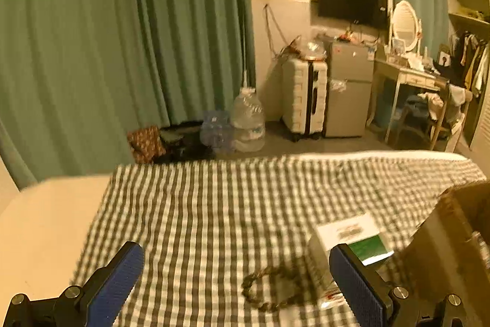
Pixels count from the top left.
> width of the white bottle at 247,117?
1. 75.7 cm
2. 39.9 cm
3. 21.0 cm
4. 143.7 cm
3. 21.0 cm
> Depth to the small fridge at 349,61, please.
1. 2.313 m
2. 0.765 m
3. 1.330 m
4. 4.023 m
3. 1.330 m
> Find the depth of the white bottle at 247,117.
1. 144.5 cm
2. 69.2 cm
1. 144.5 cm
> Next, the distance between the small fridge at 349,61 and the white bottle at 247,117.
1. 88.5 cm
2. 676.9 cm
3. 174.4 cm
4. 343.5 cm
1. 88.5 cm
